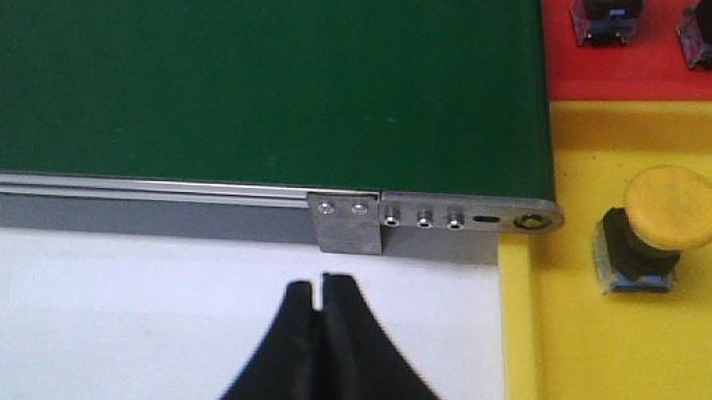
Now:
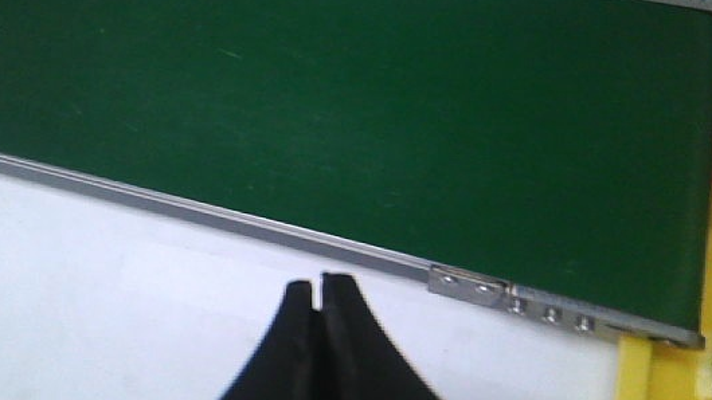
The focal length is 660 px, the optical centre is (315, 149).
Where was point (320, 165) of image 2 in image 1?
[193, 125]
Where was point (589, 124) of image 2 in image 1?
[433, 53]
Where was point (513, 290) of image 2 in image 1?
[383, 196]
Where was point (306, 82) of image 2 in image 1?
[175, 58]
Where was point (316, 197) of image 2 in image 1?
[192, 152]
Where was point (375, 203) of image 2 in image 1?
[249, 148]
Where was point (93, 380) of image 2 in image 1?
out of view
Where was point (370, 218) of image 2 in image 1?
[245, 161]
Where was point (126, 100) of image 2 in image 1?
[1, 98]
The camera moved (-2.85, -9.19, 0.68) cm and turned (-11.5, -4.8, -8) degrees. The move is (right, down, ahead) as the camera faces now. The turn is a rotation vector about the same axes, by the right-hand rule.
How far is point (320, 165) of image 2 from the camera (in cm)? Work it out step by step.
In image 1: (193, 125)
Lens distortion: small
Corrected for the turn = (193, 125) rotated by (11.5, 4.8, 8) degrees = (261, -22)
Parallax in y = -22 - 165 = -187 px
Pixels from centre = -22 - 149 = -171 px
Depth = (focal length * move down - pixels from centre * move ahead) / parallax = (660 * (-9.19) - (-171) * 0.68) / (-187) = (-6065.4 - (-116.28)) / (-187) = -5949.12 / (-187) = 31.8 cm
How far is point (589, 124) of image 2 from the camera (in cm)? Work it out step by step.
In image 1: (433, 53)
Lens distortion: small
Corrected for the turn = (433, 53) rotated by (11.5, 4.8, 8) degrees = (521, -68)
Parallax in y = -68 - 124 = -192 px
Pixels from centre = -68 - 149 = -217 px
Depth = (focal length * move down - pixels from centre * move ahead) / parallax = (660 * (-9.19) - (-217) * 0.68) / (-192) = (-6065.4 - (-147.56)) / (-192) = -5917.84 / (-192) = 30.8 cm
